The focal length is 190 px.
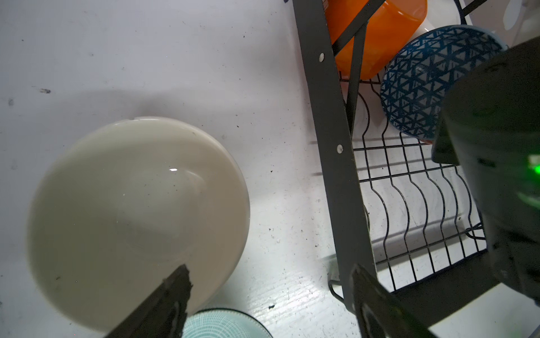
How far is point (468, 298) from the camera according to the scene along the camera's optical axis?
0.665ft

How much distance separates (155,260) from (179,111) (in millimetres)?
133

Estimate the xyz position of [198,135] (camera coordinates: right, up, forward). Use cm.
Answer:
(-4.6, 1.8, 12.5)

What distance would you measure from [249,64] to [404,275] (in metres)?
0.324

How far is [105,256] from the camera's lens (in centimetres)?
13.1

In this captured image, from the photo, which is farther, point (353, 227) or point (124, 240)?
point (353, 227)

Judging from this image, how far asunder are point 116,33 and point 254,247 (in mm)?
252

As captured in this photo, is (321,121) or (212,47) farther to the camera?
(212,47)

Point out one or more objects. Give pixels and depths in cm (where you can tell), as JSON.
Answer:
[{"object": "dish rack", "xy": [332, 117]}, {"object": "cream bowl", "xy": [137, 219], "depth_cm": 15.6}]

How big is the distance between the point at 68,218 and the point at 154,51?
171mm

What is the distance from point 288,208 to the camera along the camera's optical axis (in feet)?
0.720

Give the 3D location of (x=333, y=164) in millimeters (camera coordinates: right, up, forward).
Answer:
(65, 1, 190)

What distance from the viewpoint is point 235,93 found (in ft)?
0.736

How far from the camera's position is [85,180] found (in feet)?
0.375

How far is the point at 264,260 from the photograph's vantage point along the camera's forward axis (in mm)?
201

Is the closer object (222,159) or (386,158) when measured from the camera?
(222,159)

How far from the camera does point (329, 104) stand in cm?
19.1

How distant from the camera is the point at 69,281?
0.102 meters
